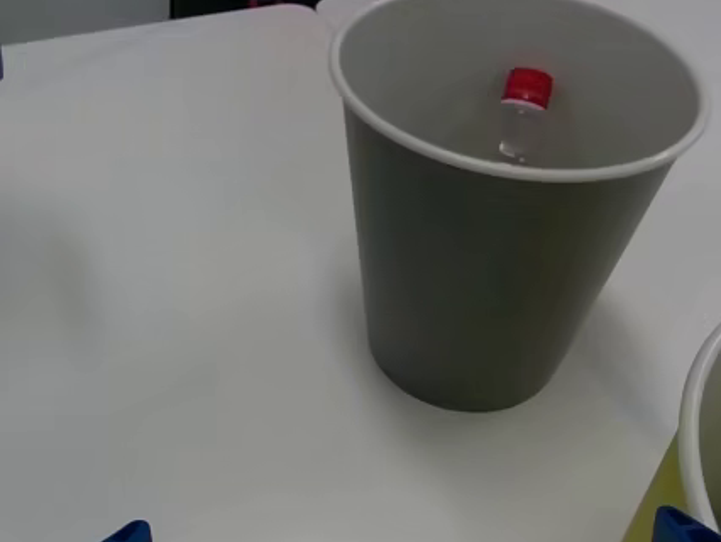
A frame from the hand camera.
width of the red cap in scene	31 millimetres.
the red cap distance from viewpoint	442 millimetres.
